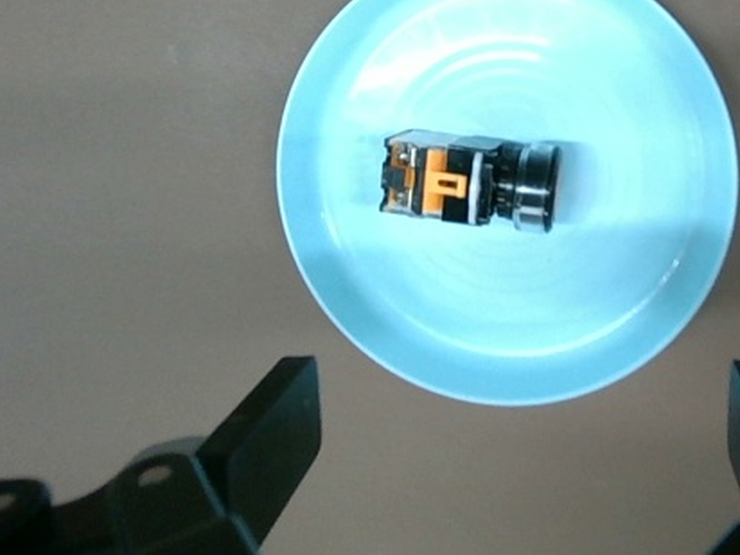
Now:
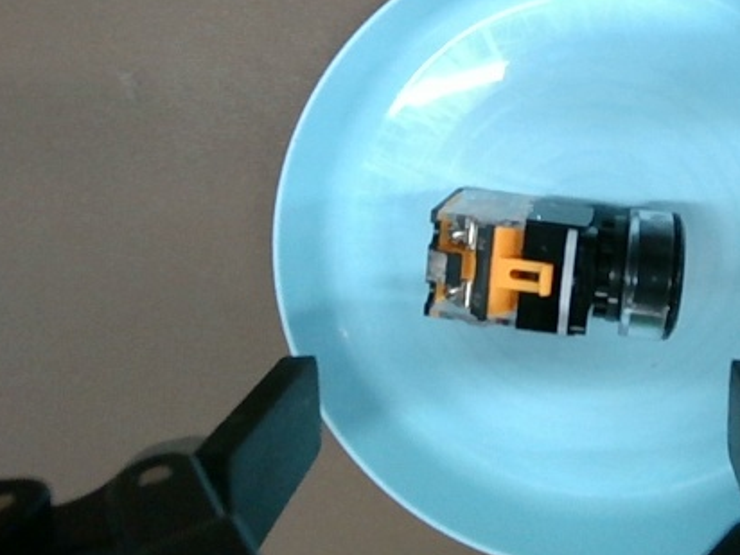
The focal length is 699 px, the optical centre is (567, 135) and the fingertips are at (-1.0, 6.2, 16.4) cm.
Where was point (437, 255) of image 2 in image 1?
[389, 170]
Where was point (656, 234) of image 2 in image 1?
[539, 157]
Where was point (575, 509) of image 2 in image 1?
[492, 362]
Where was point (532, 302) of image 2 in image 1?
[452, 202]
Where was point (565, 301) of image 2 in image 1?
[473, 200]
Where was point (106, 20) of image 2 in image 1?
[158, 6]
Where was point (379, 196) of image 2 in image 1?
[354, 136]
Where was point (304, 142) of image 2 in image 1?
[299, 95]
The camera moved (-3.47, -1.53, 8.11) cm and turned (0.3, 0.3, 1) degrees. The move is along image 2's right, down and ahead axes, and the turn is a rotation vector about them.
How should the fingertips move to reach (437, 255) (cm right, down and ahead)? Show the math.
Match in image 1: (389, 170)
Lens distortion: small
Corrected for the turn = (389, 170) rotated by (-0.3, -0.3, -1) degrees = (386, 177)
Disparity in y = 177 - 255 = -78 px
Pixels from centre = 177 - 135 = 42 px
Depth = (focal length · move down - pixels from centre · move ahead) / disparity = (699 · (-1.53) - 42 · 8.11) / (-78) = (-1069.47 - 340.62) / (-78) = -1410.09 / (-78) = 18.1 cm
Right of the camera = (x - centre x) · depth / focal length = (437 - 567) · 18.1 / 699 = -3.4 cm
Down from the camera = (y - centre y) · depth / focal length = (255 - 135) · 18.1 / 699 = 3.1 cm
Offset = (right, down, depth) - fingertips = (-3.4, 3.1, 18.1) - (-1.0, 6.2, 16.4) = (-2.4, -3.1, 1.7) cm
Is that point where the fingertips would close? no
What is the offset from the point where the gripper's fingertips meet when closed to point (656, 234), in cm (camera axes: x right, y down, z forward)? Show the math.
Match in image 1: (539, 157)
Lens distortion: small
Corrected for the turn = (539, 157) rotated by (-0.3, -0.3, -1) degrees = (536, 161)
Disparity in x = 536 - 656 = -120 px
Pixels from centre = 536 - 567 = -31 px
Depth = (focal length · move right - pixels from centre · move ahead) / disparity = (699 · (-3.47) - (-31) · 8.11) / (-120) = (-2425.53 - (-251.41)) / (-120) = -2174.12 / (-120) = 18.1 cm
Right of the camera = (x - centre x) · depth / focal length = (656 - 567) · 18.1 / 699 = 2.3 cm
Down from the camera = (y - centre y) · depth / focal length = (234 - 135) · 18.1 / 699 = 2.6 cm
Offset = (right, down, depth) - fingertips = (2.3, 2.6, 18.1) - (-1.0, 6.2, 16.4) = (3.3, -3.6, 1.7) cm
Is that point where the fingertips would close? no
